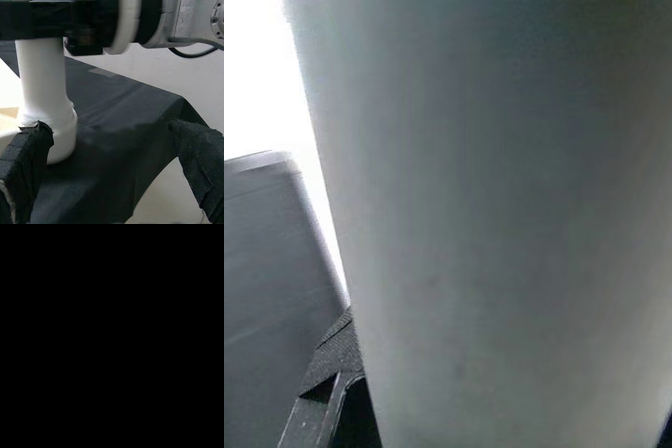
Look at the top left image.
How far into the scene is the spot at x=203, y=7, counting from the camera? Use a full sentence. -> The photo places the spot at x=203, y=7 at a depth of 0.162m.
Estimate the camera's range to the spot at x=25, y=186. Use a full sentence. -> In camera coordinates, the spot at x=25, y=186 has a depth of 0.070m.
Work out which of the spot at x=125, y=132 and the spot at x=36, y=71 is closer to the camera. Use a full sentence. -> Of the spot at x=125, y=132 and the spot at x=36, y=71, the lower depth value goes to the spot at x=36, y=71.
